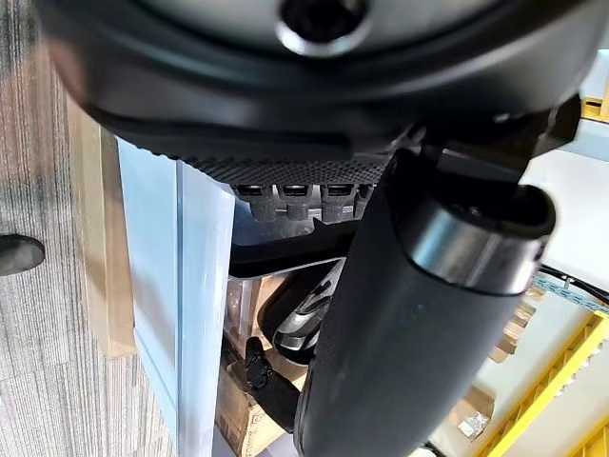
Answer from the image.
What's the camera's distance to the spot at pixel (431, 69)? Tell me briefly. 4.2 centimetres, roughly.
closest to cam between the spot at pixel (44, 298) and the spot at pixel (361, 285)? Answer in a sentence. The spot at pixel (361, 285) is closer.
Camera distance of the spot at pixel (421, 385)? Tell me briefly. Approximately 6.8 centimetres.
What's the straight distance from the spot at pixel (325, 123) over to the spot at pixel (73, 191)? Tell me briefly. Just about 60.4 centimetres.
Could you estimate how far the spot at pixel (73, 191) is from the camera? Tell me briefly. Roughly 48.9 centimetres.
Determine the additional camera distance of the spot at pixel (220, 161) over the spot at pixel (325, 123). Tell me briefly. Close to 2.2 centimetres.
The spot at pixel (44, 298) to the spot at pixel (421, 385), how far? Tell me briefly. Close to 71.2 centimetres.
